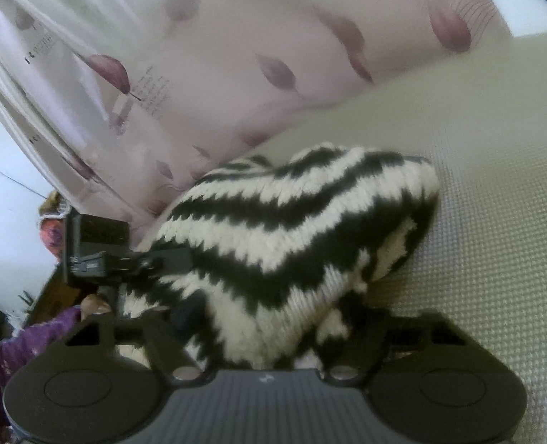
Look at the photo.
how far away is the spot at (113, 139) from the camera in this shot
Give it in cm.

72.5

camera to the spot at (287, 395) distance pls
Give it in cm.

5.0

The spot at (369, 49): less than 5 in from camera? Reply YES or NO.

NO

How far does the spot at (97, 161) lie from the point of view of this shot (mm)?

740

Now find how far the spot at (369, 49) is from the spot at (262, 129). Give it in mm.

280

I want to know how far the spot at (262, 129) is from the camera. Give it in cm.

52.9

